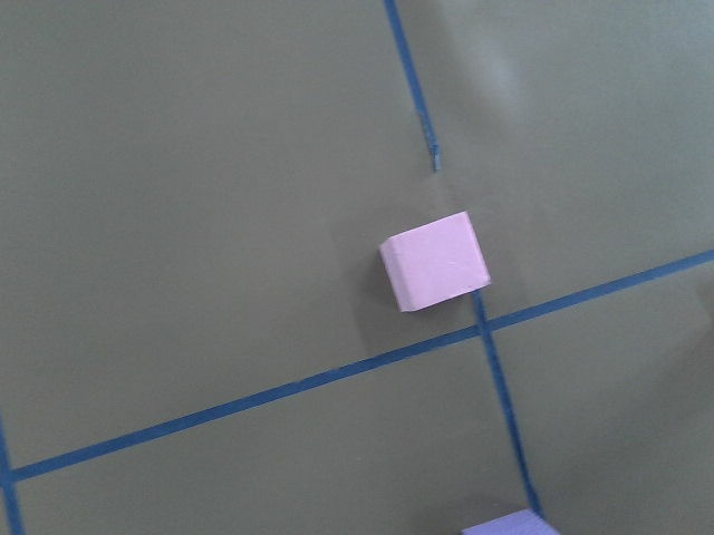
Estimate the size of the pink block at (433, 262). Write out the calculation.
True size ≈ 7.5 cm
Opposite edges: (390, 278), (478, 247)
Size in the image = sqrt((478 - 390)^2 + (278 - 247)^2) = 93 px
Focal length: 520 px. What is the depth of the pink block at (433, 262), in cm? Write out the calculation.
Distance = focal length * true size / size in the image = 520 * 7.5 / 93 = 41.9 cm
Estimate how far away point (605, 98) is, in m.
0.492
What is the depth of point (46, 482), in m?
0.399
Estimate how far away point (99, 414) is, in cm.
40.9
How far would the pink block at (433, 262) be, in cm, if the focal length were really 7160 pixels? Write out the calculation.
Distance = focal length * true size / size in the image = 7160 * 7.5 / 93 = 577.4 cm
